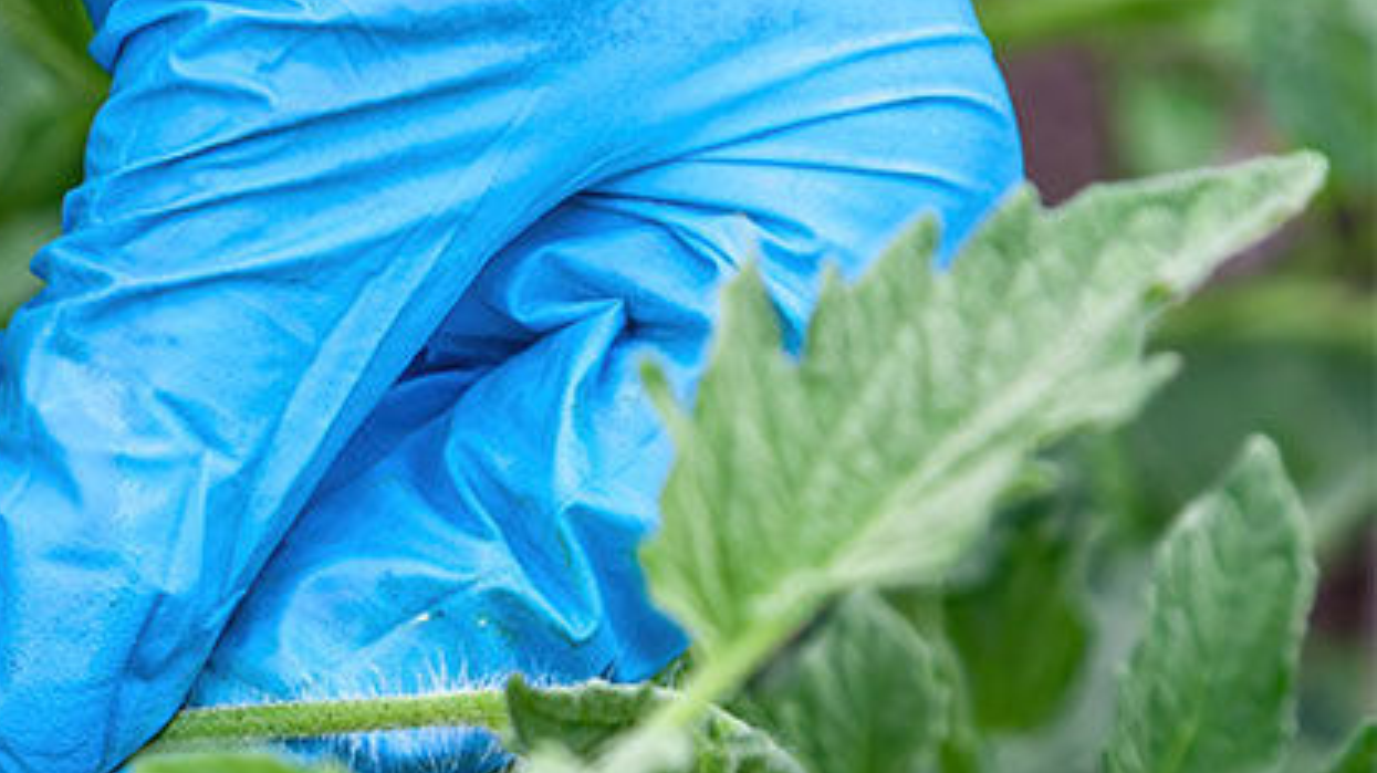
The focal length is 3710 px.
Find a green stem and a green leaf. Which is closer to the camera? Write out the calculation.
Green stem: pixel (177, 734), depth ≈ 32.1 cm
Green leaf: pixel (927, 396), depth ≈ 25.0 cm
Compare the depths: 25.0 < 32.1
Closer: green leaf
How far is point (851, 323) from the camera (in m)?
0.250
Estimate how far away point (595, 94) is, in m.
0.329
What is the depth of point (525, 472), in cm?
33.3
